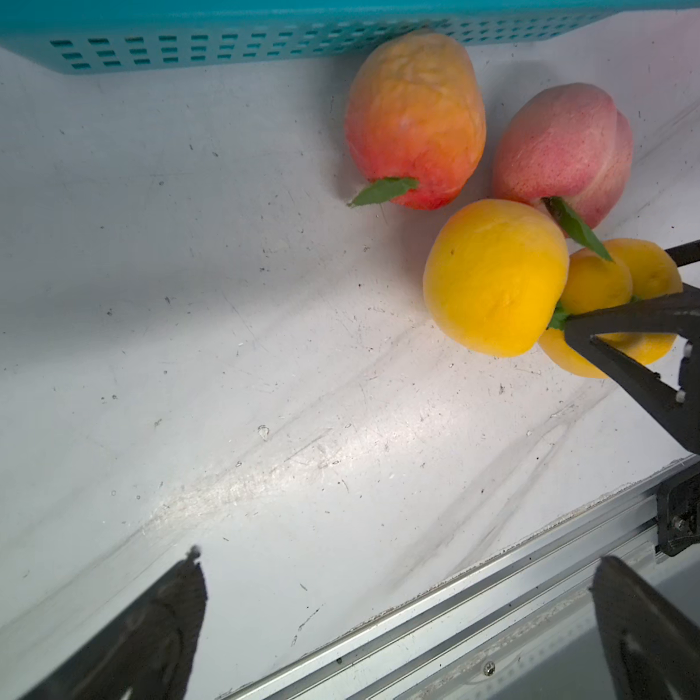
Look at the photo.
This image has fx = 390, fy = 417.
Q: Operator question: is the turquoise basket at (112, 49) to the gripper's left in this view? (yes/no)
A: yes
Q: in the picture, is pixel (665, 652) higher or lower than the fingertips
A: lower
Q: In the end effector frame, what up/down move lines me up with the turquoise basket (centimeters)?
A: up 11.5
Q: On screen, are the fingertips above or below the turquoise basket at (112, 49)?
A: below
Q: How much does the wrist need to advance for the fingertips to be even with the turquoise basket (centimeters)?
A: 11.1
